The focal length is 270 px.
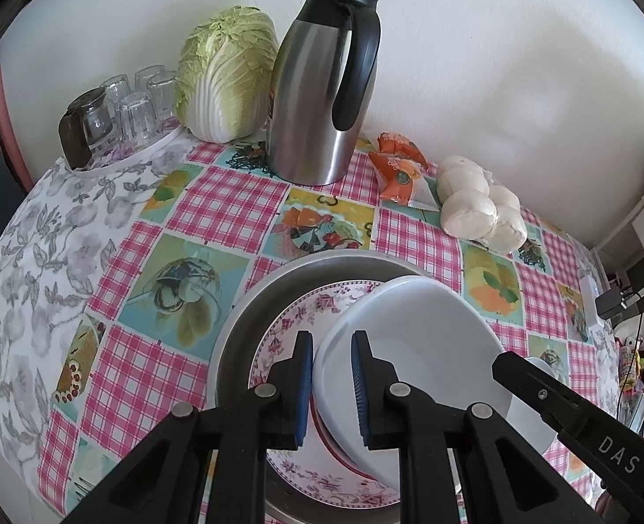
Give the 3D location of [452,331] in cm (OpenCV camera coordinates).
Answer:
(7.9, 4.2, 14.7)

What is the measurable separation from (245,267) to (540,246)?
52.0 cm

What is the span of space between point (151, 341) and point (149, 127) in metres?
0.33

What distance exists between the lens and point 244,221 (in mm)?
298

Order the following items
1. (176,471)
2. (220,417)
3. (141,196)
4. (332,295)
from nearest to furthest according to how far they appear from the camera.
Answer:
(176,471) → (220,417) → (332,295) → (141,196)

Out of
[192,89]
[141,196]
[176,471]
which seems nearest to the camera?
[176,471]

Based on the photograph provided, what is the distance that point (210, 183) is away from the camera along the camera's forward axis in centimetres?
32.5

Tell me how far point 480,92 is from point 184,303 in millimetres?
541

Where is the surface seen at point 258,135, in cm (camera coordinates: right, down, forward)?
(-10.5, -20.8, 40.4)

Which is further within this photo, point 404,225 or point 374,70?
point 404,225

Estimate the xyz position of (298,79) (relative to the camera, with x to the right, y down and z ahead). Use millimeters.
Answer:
(-27, -198, 245)

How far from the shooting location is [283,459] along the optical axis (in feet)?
0.47

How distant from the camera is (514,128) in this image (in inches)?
14.60

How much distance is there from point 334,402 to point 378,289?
2.55 inches

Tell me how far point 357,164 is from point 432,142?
7.13 inches

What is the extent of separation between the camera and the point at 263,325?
18.4 cm

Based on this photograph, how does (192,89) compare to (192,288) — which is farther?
(192,89)

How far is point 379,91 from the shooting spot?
15.73 inches

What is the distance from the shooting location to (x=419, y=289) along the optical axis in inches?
5.74

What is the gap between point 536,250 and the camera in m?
0.39

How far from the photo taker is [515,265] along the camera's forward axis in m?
0.35

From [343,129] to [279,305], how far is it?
175 millimetres

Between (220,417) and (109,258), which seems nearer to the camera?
(220,417)
